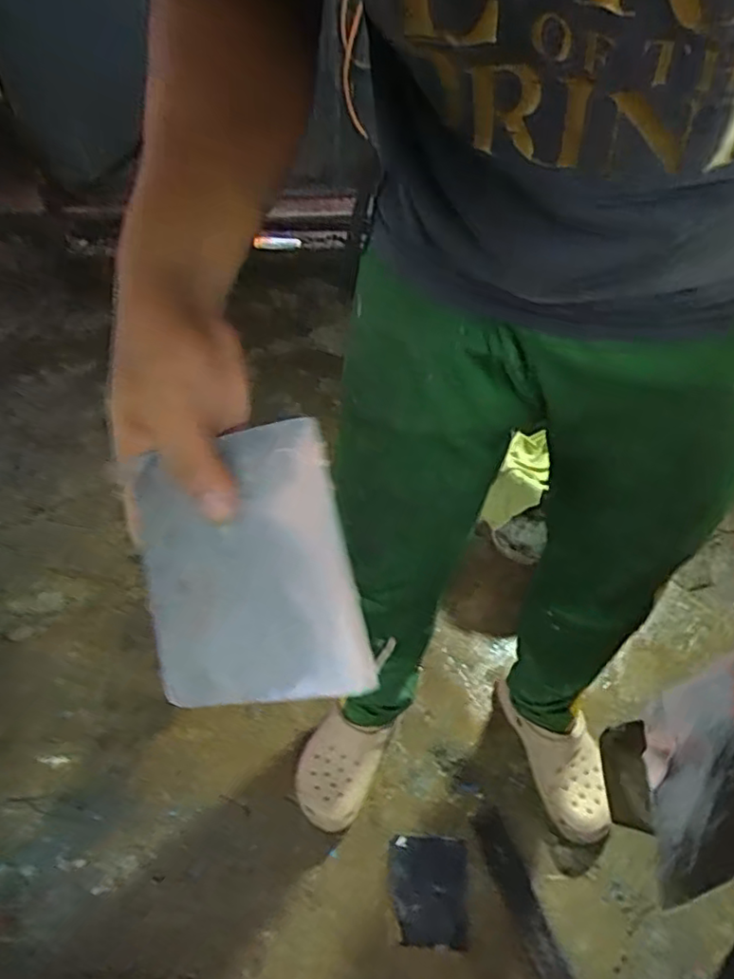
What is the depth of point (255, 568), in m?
0.295
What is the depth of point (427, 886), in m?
0.898
